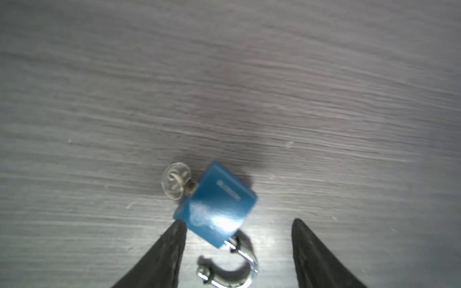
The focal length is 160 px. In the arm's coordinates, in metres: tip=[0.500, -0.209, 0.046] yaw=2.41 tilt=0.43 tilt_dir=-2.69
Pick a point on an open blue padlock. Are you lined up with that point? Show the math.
Open blue padlock: at (216, 204)
Spot straight below the gripper: (231, 218)
Offset right in the image ≈ -0.010 m
Offset up in the image ≈ 0.010 m
Image right, in the arm's axes = (cos(yaw), sin(yaw)) = (cos(2.41), sin(2.41)) = (-0.744, 0.668)
Image up, in the arm's axes = (-sin(yaw), cos(yaw)) = (-0.668, -0.744)
Move = offset right × image right + offset up × image up = -0.010 × (-0.744, 0.668) + 0.010 × (-0.668, -0.744) = (0.001, -0.014) m
New position = tip + move = (0.500, -0.209) + (0.001, -0.014) = (0.501, -0.223) m
Distance to move = √(0.001² + (-0.014)²) = 0.014 m
Lined up (within 0.02 m)? 0.014 < 0.02, so yes
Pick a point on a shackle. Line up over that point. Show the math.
Shackle: at (254, 265)
Spot straight below the gripper: (231, 218)
Offset right in the image ≈ 0.019 m
Offset up in the image ≈ -0.046 m
Image right, in the arm's axes = (cos(yaw), sin(yaw)) = (cos(2.41), sin(2.41)) = (-0.744, 0.668)
Image up, in the arm's axes = (-sin(yaw), cos(yaw)) = (-0.668, -0.744)
Move = offset right × image right + offset up × image up = 0.019 × (-0.744, 0.668) + (-0.046) × (-0.668, -0.744) = (0.017, 0.047) m
New position = tip + move = (0.500, -0.209) + (0.017, 0.047) = (0.517, -0.162) m
Distance to move = √(0.017² + 0.047²) = 0.050 m
Lined up before the move (within 0.02 m)? 0.050 ≥ 0.02, so no
